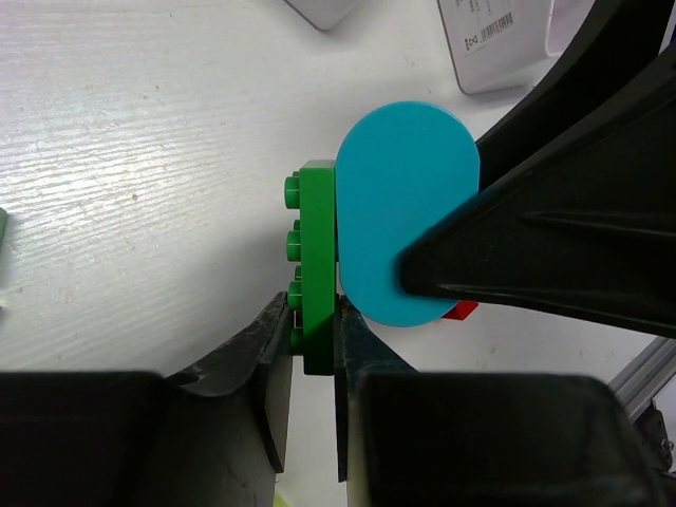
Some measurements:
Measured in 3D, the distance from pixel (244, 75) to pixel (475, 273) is 189mm.
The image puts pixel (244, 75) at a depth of 237mm.
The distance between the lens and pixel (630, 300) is 105mm.
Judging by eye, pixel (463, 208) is 109mm from the camera.
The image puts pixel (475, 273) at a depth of 110mm.
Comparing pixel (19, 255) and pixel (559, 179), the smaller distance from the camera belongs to pixel (559, 179).
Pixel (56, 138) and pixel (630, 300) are 231mm apart.
